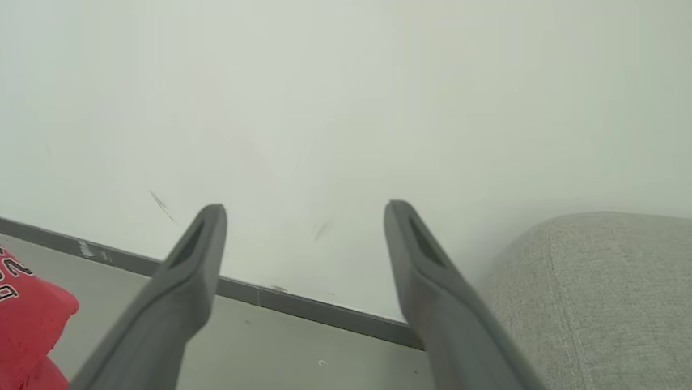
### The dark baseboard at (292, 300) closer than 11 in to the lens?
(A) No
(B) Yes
A

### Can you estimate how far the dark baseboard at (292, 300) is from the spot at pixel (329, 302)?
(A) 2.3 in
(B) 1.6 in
A

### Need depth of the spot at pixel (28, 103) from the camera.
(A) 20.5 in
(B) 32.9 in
A

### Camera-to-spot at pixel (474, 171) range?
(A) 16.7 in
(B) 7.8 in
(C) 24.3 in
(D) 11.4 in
A

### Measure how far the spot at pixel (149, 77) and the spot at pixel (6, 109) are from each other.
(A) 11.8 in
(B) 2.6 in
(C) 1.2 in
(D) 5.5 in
A

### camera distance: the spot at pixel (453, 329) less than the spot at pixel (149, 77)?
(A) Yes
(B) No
A

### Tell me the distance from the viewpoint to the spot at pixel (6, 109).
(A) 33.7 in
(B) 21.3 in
B

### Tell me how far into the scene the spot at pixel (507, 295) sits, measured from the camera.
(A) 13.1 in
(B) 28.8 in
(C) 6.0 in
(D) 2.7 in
A

